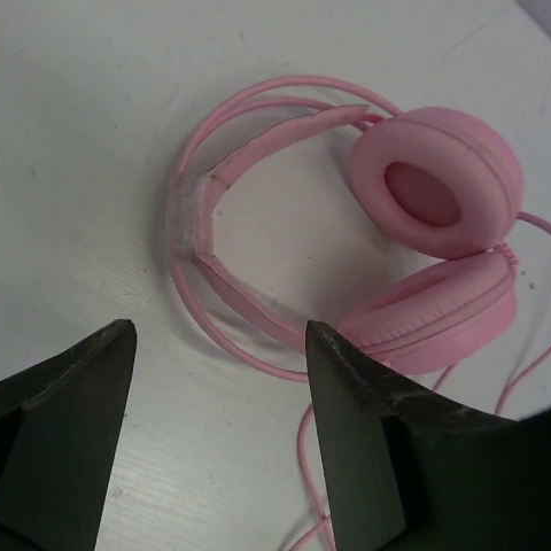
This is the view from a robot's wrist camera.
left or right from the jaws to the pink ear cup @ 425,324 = Right
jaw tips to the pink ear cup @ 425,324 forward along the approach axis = 5 centimeters
